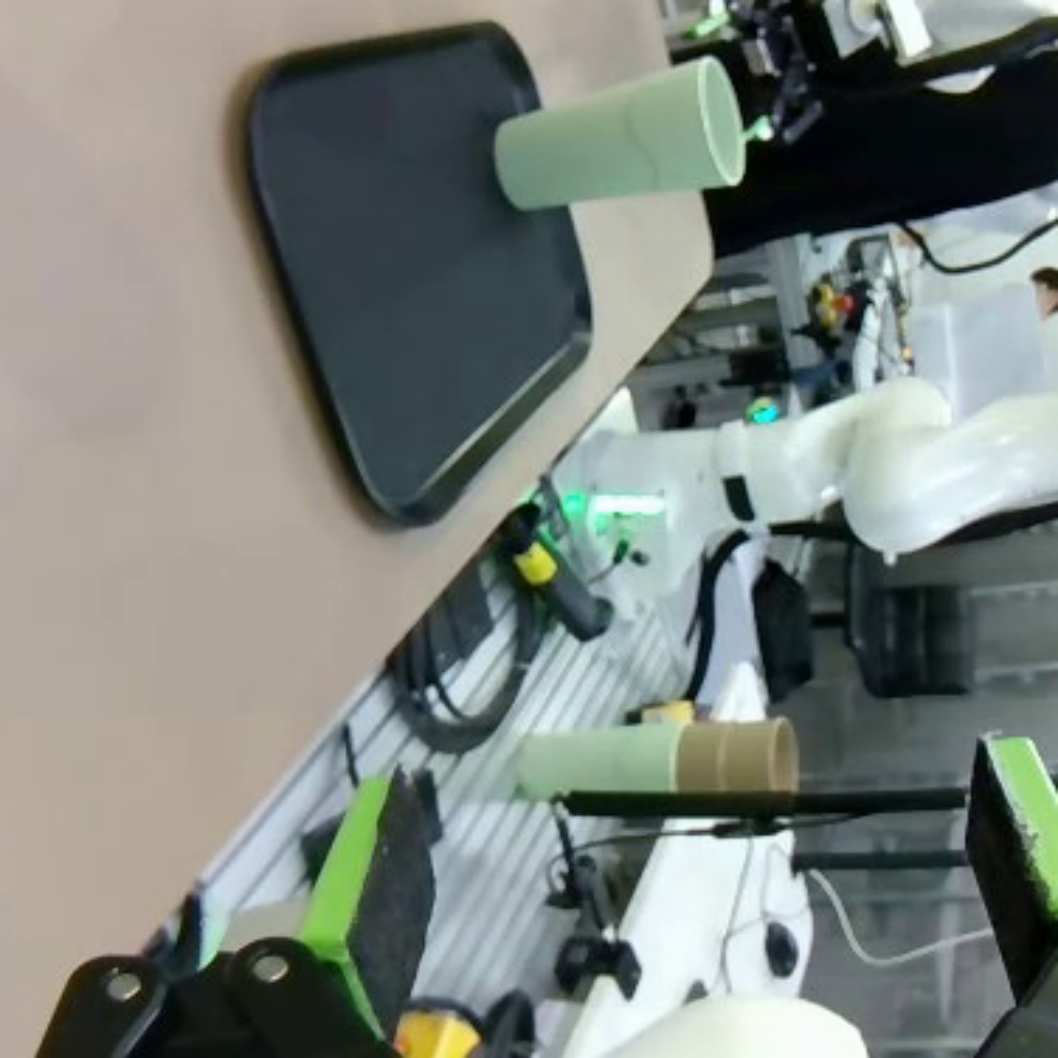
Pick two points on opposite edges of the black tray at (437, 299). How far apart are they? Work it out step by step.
True size ≈ 26.3 cm
Edges: (367, 43), (482, 467)
Size in the image = √((482 − 367)² + (467 − 43)²) = 439 px
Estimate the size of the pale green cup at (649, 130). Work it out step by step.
True size ≈ 16.7 cm
Edges: (497, 148), (737, 120)
Size in the image = √((737 − 497)² + (148 − 120)²) = 242 px
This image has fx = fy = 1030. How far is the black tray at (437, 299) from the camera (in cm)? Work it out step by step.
Depth = focal length × true size / size in the image = 1030 × 26.3 / 439 = 61.7 cm
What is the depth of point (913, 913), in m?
2.98
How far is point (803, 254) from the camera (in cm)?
243.9
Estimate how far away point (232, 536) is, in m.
0.43
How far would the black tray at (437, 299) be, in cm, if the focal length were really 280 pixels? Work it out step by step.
Depth = focal length × true size / size in the image = 280 × 26.3 / 439 = 16.8 cm
